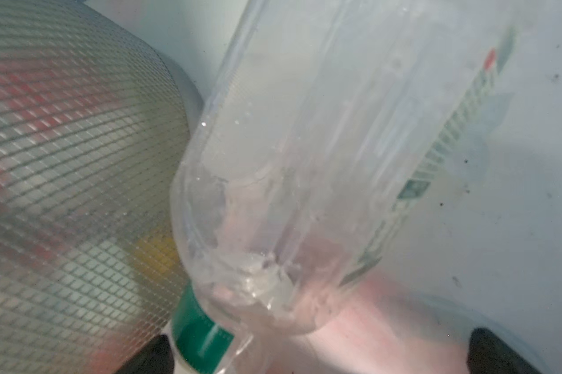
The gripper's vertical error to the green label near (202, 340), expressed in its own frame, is 0.01 meters up.
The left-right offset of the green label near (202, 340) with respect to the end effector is 0.03 meters to the left.
